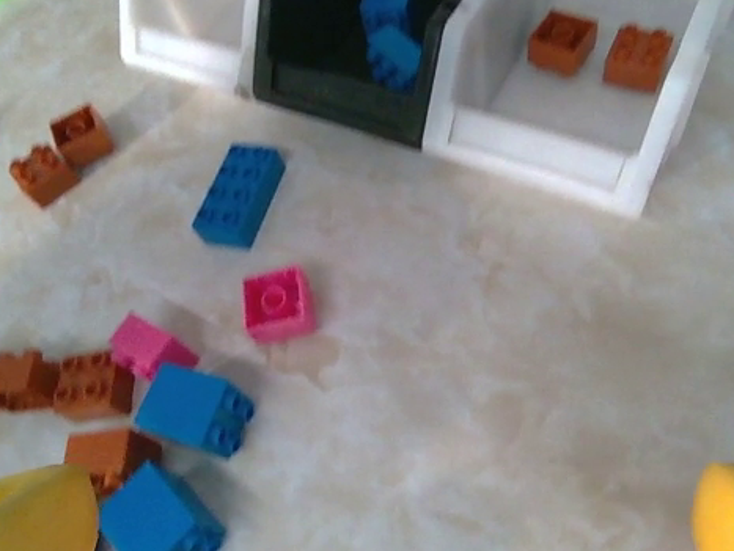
Q: does the camera sit more than 990 mm from the black bin @ (346, 36)
A: no
Q: If you measured straight from the point at (261, 358) to the point at (82, 245) with a ruler, what would you get?
A: roughly 156 mm
Q: need distance the black bin @ (346, 36) to the point at (373, 332)
A: roughly 227 mm
Q: From the camera, how far is the point at (579, 308)?
A: roughly 305 mm
Q: Estimate the camera's range to the point at (393, 438).
A: roughly 294 mm
Q: What's the depth to the point at (442, 245)?
A: roughly 341 mm
Q: how far is it the point at (678, 273) to the point at (393, 438)
A: roughly 163 mm
